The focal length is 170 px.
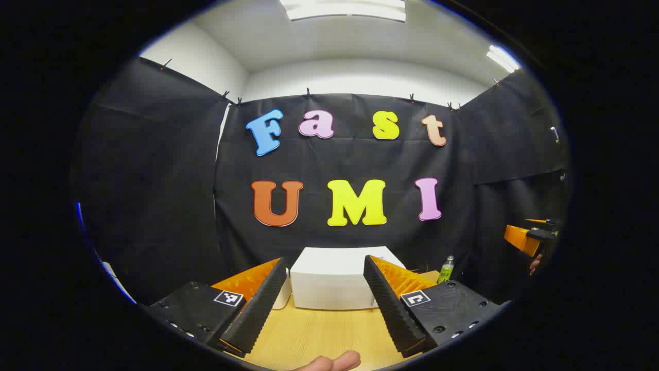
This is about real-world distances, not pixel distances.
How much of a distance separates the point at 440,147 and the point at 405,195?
48.7cm

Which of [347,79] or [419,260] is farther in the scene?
[347,79]

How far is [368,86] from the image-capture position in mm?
975

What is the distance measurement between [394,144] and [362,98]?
1.398 ft

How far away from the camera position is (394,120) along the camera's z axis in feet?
3.10

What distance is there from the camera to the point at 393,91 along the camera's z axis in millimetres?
972

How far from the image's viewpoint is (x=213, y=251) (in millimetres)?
752

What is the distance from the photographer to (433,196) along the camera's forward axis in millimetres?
859

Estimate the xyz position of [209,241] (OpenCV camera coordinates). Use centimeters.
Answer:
(-68.7, 35.9, 73.6)

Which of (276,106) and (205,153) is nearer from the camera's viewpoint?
(205,153)

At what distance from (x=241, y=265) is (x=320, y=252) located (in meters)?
0.58

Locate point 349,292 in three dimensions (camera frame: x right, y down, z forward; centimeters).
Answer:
(8.0, 40.4, 45.1)

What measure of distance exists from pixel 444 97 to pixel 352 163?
1.19 metres

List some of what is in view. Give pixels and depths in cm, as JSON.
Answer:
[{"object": "white microwave oven", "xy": [329, 281], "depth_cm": 45.6}]

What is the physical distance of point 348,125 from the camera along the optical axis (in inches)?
37.16

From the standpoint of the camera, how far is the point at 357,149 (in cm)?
93.1

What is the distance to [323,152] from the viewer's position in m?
0.93
